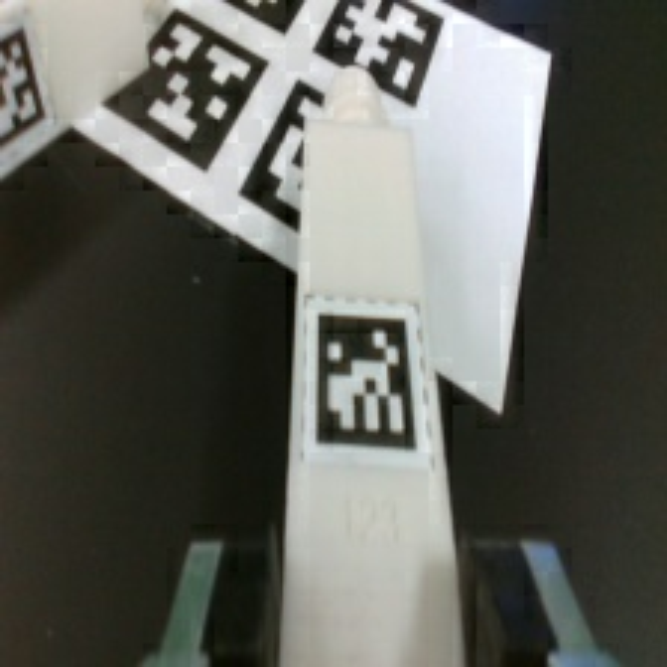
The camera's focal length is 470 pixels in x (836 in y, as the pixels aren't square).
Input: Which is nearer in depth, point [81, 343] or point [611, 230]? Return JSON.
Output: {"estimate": "point [81, 343]"}
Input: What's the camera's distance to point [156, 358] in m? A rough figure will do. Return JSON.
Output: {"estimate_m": 0.14}
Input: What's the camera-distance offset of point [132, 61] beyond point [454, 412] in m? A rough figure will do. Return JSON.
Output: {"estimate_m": 0.05}
